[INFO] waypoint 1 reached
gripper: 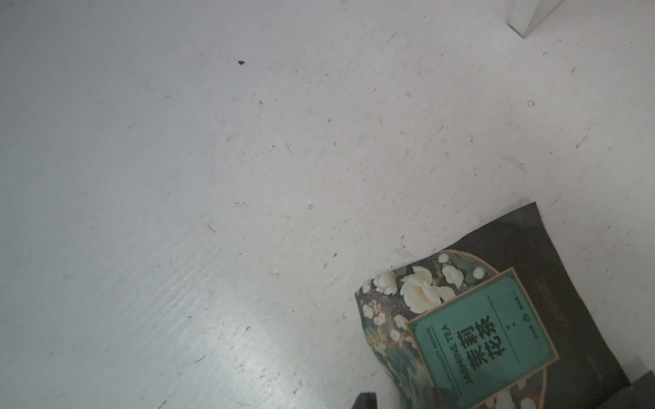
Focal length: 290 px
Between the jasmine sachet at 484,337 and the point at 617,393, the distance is 55 mm.
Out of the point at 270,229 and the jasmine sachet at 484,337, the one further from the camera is the point at 270,229.
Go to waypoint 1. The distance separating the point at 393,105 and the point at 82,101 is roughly 150 mm.
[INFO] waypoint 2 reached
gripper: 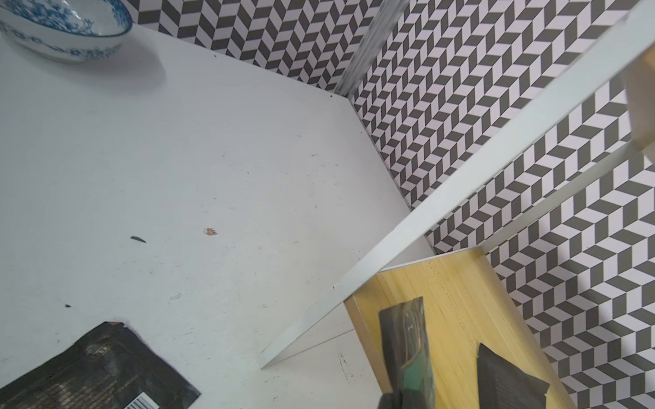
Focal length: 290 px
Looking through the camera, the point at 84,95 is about 395 mm away.
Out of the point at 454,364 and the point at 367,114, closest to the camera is the point at 454,364.
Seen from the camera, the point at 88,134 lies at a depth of 365 mm.
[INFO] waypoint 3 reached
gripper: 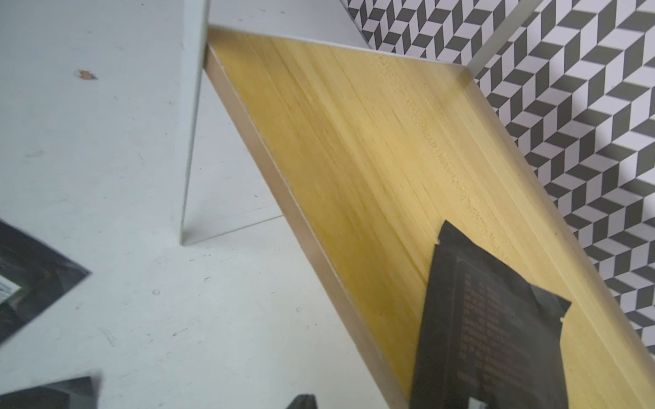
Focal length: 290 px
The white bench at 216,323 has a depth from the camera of 224 mm.
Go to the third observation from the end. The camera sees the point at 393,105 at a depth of 144 mm.
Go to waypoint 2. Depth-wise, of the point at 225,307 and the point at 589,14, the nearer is the point at 225,307.
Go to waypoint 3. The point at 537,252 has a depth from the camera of 159 mm.
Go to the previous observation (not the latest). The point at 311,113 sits 639 mm from the camera.
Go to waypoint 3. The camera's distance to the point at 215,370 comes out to 209 mm.
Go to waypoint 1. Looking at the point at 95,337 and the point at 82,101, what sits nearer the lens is the point at 95,337.
